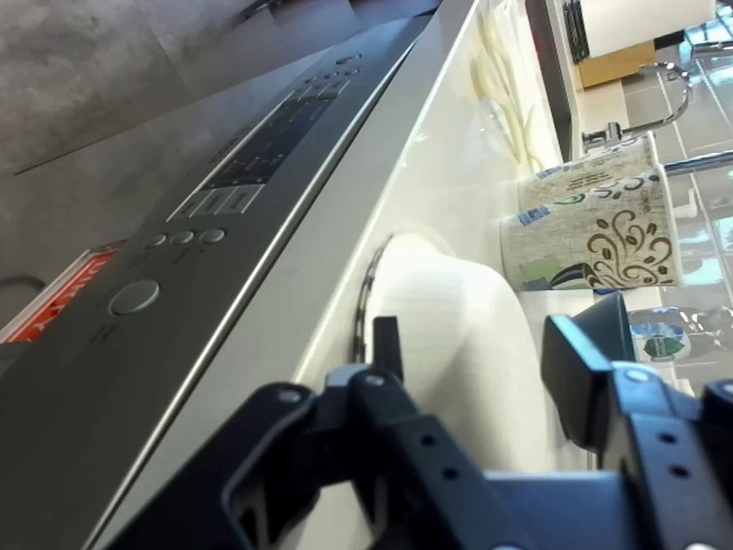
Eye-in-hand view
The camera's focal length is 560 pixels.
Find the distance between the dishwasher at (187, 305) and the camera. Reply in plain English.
221 mm or so.
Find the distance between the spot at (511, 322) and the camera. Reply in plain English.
254 mm or so.
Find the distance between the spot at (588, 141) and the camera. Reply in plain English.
1353 mm or so.
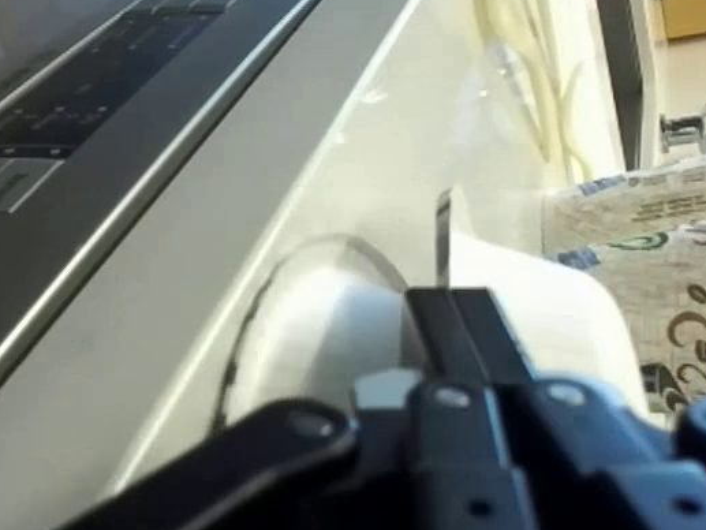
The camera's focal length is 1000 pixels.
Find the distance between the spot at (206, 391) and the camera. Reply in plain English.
186 mm or so.
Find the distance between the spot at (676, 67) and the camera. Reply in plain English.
1666 mm or so.
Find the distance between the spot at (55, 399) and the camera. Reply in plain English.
181 mm or so.
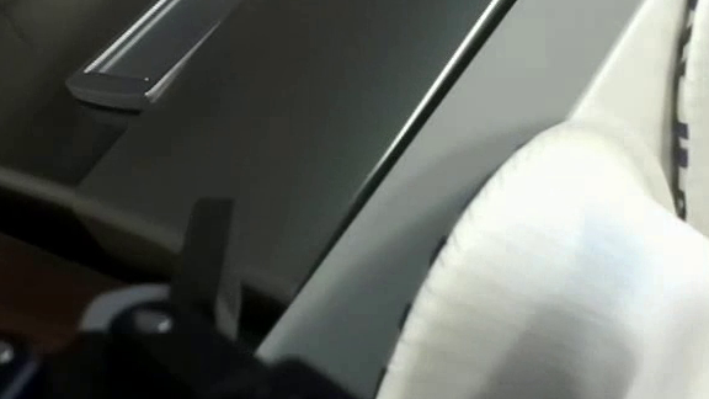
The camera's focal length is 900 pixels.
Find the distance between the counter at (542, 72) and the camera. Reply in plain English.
241 mm or so.
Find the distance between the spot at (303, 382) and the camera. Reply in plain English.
97 mm or so.
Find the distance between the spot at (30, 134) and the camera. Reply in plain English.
316 mm or so.
